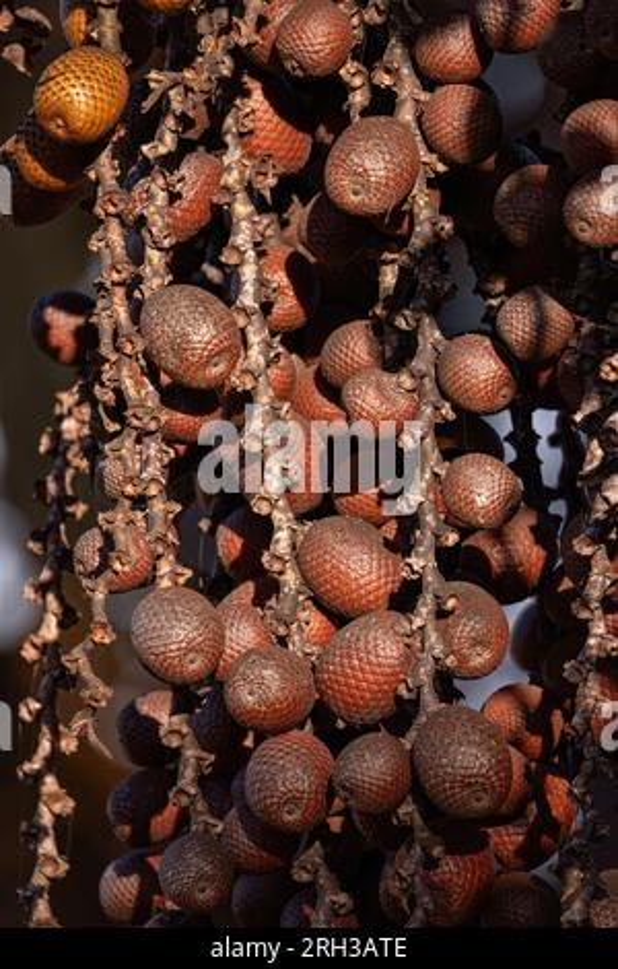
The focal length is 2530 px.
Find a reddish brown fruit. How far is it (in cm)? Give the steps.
Pixel: (365, 666)
Edge pixels: (338, 716), (398, 613)
Apparent span = √((398 − 338)² + (716 − 613)²) = 119 px
Physical span ≈ 5.0 cm
Distance = focal length × physical span / apparent span = 2530 × 5.0 / 119 = 106.3 cm
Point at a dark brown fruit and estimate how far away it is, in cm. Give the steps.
Pixel: (462, 763)
Edge pixels: (439, 710), (487, 815)
Apparent span = √((487 − 439)² + (815 − 710)²) = 115 px
Physical span ≈ 4.7 cm
Distance = focal length × physical span / apparent span = 2530 × 4.7 / 115 = 103.4 cm
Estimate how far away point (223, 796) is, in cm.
115.2
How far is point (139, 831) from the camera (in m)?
1.219
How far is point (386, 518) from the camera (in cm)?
113.5
